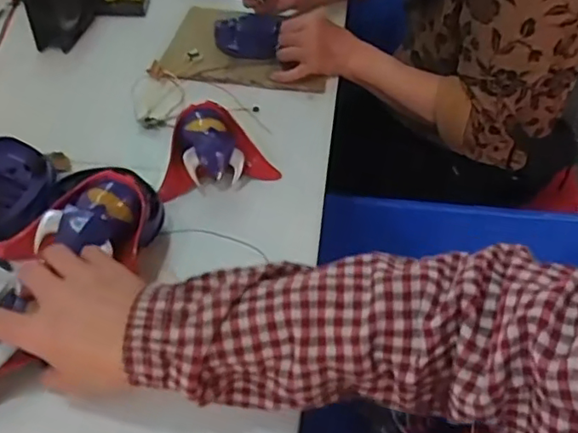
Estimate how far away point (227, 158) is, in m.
0.60
